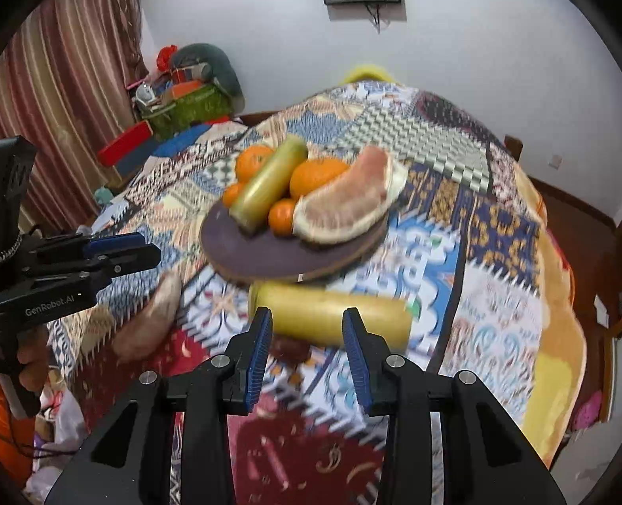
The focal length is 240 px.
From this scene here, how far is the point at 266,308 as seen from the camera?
114mm

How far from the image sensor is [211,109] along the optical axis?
1.363 m

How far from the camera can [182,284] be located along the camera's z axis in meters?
0.215

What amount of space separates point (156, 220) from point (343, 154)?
286 millimetres

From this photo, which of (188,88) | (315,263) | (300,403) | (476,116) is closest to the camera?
(300,403)

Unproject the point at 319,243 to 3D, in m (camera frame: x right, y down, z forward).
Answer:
(0.007, -0.007, 0.205)

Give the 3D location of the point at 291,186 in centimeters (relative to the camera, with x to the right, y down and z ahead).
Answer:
(-1.9, -6.5, 23.5)

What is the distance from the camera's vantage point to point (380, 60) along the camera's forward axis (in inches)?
38.65

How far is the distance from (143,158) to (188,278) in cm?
106.9

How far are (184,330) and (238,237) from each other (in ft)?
0.363

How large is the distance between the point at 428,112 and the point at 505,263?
401 millimetres

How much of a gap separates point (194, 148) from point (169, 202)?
17.6cm

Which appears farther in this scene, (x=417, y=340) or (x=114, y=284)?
(x=114, y=284)

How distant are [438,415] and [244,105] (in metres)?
1.915

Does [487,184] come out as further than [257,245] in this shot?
Yes

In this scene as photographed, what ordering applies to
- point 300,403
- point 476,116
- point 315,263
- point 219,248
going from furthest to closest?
point 476,116 → point 219,248 → point 315,263 → point 300,403

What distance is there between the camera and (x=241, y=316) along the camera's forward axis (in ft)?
0.609

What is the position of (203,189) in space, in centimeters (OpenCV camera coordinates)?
(-15.4, -9.1, 31.9)

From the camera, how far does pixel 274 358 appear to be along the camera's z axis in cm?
15.7

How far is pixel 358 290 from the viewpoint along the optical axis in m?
0.182

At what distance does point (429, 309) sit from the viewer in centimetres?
16.4

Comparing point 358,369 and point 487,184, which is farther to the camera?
point 487,184

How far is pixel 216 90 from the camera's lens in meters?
1.336
